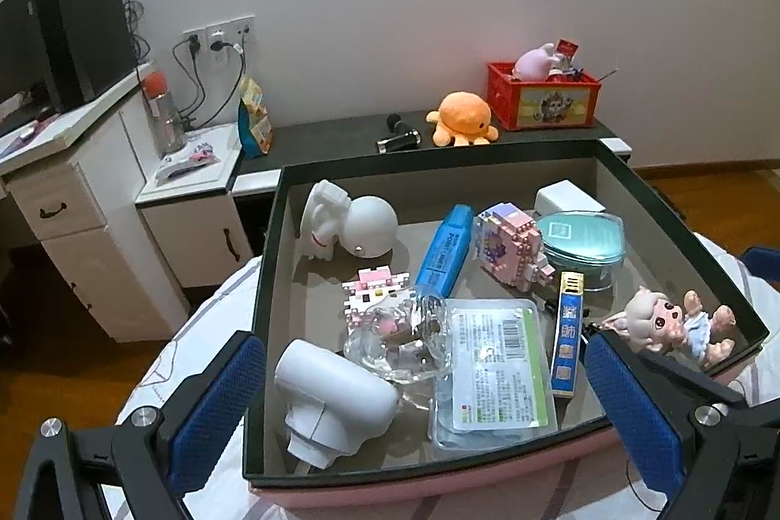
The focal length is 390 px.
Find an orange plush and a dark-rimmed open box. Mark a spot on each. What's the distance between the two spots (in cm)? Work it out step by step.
Orange plush: pixel (462, 117), depth: about 101.3 cm
Dark-rimmed open box: pixel (265, 272), depth: about 21.0 cm
Offset across the image: about 36.8 cm
Depth offset = 101.3 - 21.0 = 80.3 cm
Straight-line distance = sqrt(offset across the image^2 + depth offset^2) = sqrt(36.8^2 + 80.3^2) = 88.3 cm
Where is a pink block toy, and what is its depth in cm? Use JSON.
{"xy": [510, 245], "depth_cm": 24.1}
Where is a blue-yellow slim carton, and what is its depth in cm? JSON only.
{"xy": [568, 332], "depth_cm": 20.2}
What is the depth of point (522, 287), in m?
0.258
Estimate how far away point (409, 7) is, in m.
1.066
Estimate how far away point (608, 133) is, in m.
1.155
